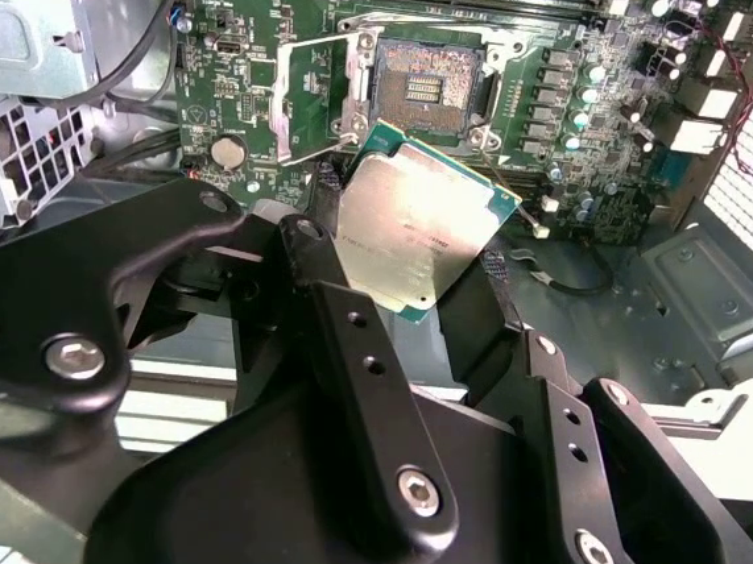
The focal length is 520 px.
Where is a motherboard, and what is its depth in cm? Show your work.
Pixel: (541, 66)
Edges: (178, 98), (735, 98)
Apparent size = 735 - 178 = 557 px
True size ~ 30.4 cm
Depth = focal length * true size / apparent size = 520 * 30.4 / 557 = 28.4 cm
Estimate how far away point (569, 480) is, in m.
0.078
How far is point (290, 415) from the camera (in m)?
0.073
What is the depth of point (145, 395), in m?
0.237
